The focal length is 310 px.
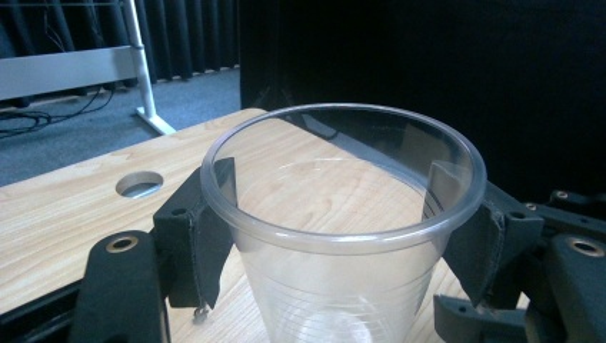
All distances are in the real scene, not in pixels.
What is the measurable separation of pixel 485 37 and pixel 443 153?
3.424ft

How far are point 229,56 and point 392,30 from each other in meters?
1.650

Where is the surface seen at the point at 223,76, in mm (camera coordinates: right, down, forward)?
(-602, -724, 2350)

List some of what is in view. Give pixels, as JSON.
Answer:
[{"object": "clear plastic cup", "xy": [336, 243]}]

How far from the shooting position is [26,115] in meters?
1.572

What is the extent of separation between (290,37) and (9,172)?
4.137ft

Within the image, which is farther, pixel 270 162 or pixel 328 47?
pixel 328 47

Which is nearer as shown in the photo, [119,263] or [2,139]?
[119,263]

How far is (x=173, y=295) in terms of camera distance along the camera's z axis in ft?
0.254

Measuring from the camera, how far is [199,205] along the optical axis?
0.251 feet

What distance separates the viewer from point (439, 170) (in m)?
0.097

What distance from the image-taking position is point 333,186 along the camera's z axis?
142 millimetres

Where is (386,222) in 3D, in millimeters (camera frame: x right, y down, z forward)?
(35, 21, 131)

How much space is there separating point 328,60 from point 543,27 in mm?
785

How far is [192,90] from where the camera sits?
207.2cm

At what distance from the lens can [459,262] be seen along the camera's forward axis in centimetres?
8.7

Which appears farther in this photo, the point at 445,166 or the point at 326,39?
the point at 326,39

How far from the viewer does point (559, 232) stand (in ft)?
0.503
